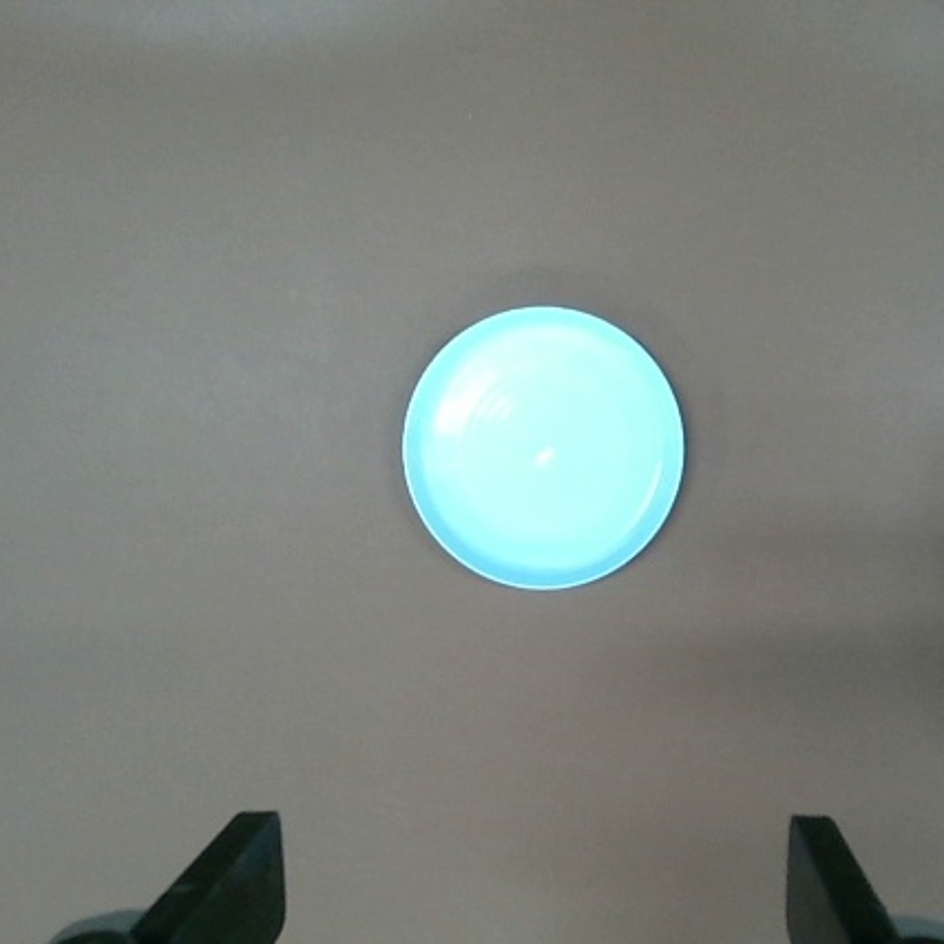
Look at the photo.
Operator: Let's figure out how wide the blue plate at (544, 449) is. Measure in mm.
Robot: 187 millimeters
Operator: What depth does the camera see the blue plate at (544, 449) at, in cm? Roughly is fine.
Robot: 58 centimeters
